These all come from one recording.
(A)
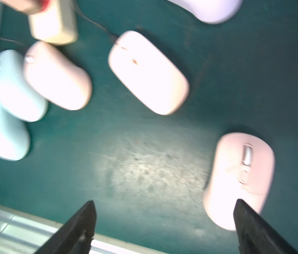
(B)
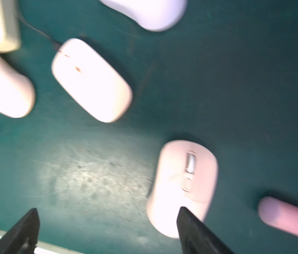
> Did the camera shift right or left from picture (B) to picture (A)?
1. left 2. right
1.
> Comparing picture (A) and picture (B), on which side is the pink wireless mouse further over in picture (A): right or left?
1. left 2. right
2.
